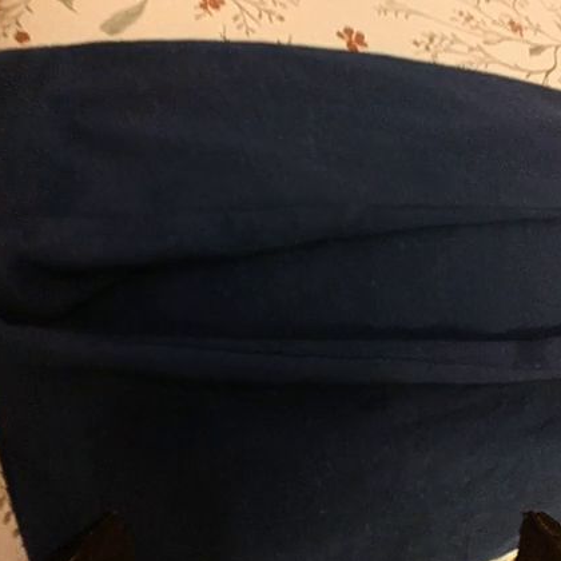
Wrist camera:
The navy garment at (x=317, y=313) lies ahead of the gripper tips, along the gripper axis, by 0.073 m.
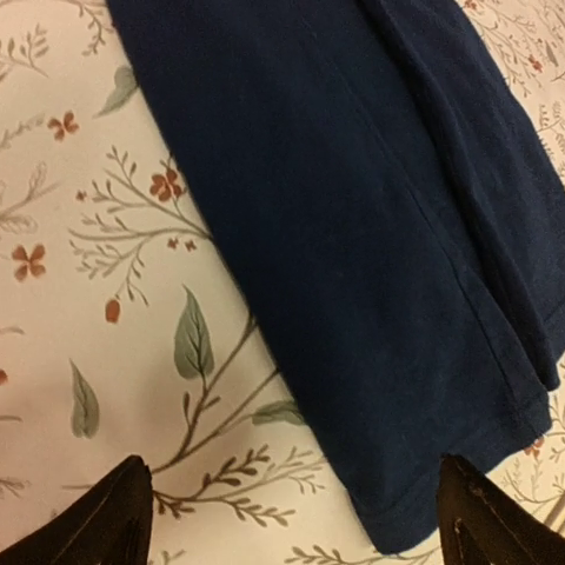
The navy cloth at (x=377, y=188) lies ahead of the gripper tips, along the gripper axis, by 0.108 m.
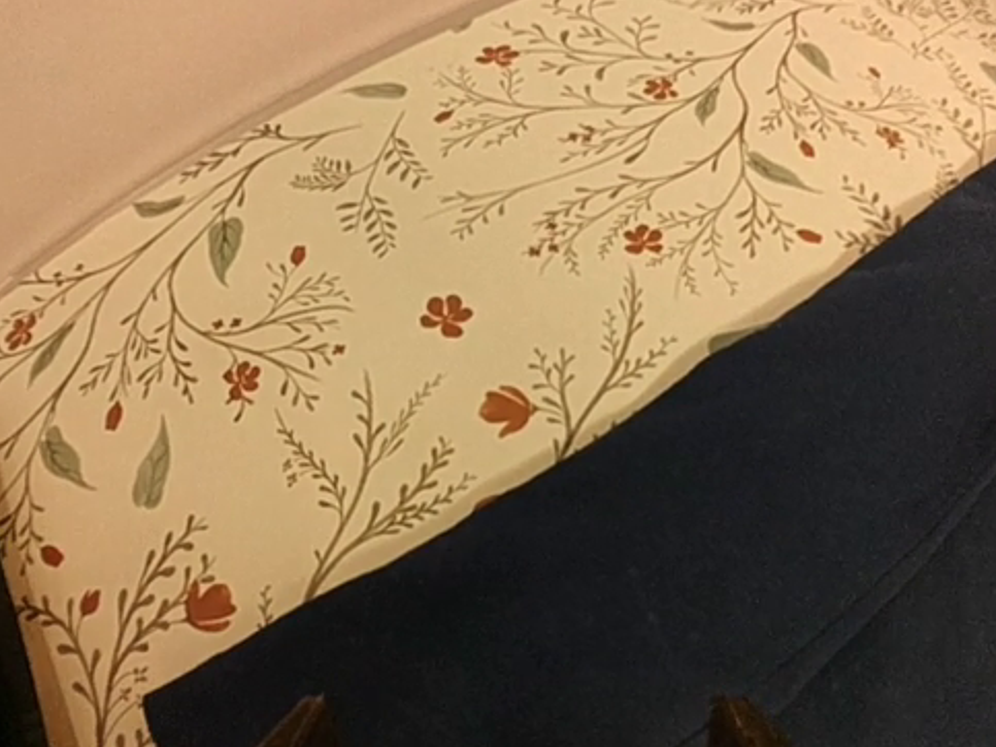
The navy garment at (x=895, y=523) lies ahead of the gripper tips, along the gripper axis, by 0.086 m.
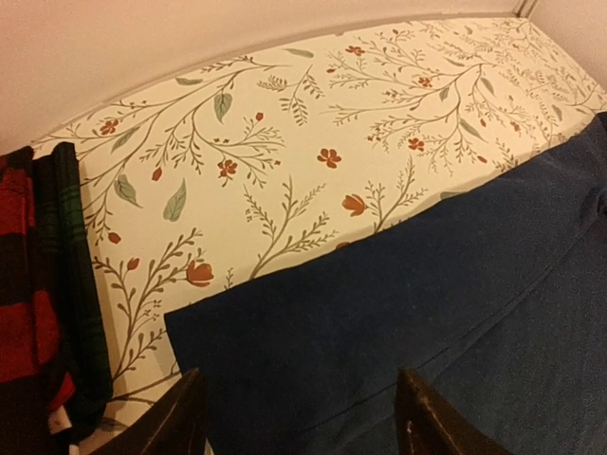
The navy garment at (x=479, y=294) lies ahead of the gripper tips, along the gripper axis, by 0.085 m.
